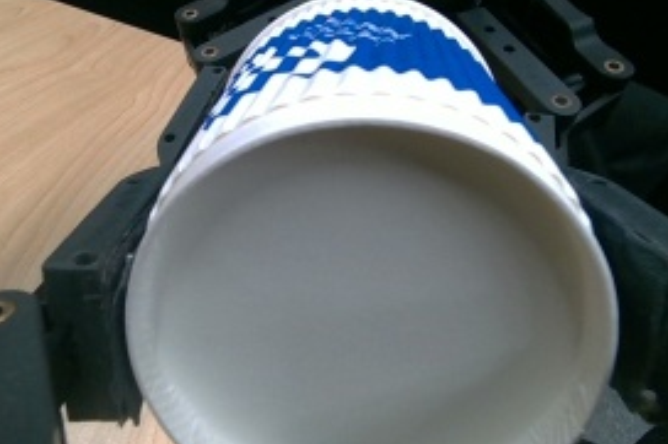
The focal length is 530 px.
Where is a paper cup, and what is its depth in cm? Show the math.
Pixel: (372, 302)
Edges: (148, 226), (590, 226)
Apparent size = 590 − 148 = 442 px
True size ≈ 5.3 cm
Depth = focal length × true size / apparent size = 530 × 5.3 / 442 = 6.4 cm
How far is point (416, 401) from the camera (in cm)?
7.4
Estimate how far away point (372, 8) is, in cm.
9.2
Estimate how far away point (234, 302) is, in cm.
7.1
